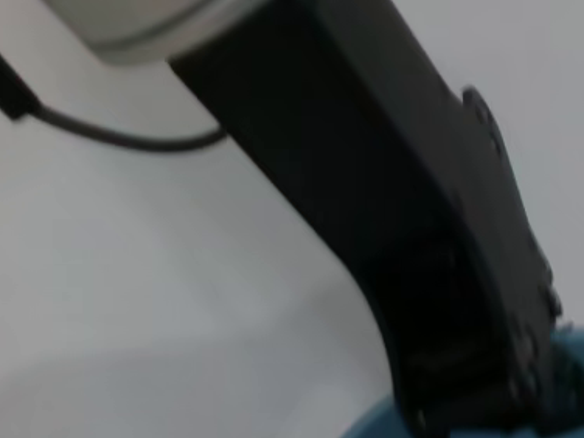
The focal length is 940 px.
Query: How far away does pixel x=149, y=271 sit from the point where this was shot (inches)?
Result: 16.2
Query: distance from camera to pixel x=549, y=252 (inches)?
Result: 16.0
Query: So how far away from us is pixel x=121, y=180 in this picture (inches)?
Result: 17.7
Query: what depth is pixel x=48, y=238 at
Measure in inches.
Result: 16.9
